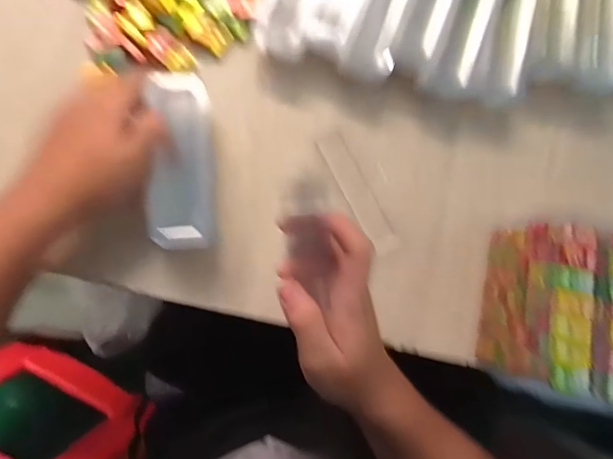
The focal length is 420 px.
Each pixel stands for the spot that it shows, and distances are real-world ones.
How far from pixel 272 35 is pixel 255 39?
0.057 feet

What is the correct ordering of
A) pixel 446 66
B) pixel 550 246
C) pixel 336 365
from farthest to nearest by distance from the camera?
1. pixel 446 66
2. pixel 550 246
3. pixel 336 365

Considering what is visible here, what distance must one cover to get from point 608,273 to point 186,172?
0.331 meters

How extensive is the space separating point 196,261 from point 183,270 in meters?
0.014

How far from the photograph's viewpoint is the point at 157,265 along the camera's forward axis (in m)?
0.384

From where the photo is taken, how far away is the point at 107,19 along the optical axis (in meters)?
0.393

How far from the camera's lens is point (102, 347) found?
0.820 meters

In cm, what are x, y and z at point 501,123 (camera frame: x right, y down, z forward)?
(19.2, -10.4, 41.8)

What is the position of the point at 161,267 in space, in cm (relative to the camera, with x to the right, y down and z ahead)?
(-13.1, 3.5, 38.4)

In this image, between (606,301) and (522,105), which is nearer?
(606,301)

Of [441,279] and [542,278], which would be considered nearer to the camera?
[542,278]

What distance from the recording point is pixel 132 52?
39.7 centimetres

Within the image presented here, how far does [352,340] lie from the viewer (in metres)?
0.283

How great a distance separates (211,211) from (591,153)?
392mm

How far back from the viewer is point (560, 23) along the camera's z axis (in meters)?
0.423

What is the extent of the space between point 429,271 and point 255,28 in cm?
28.6

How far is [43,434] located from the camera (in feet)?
2.713

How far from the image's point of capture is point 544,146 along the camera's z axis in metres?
0.437

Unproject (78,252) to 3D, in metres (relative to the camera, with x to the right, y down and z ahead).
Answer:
(-0.204, 0.021, 0.379)

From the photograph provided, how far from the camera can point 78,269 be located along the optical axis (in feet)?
1.261

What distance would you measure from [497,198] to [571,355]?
175 mm

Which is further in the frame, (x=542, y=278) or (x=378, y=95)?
(x=378, y=95)

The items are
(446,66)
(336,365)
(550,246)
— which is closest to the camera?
(336,365)
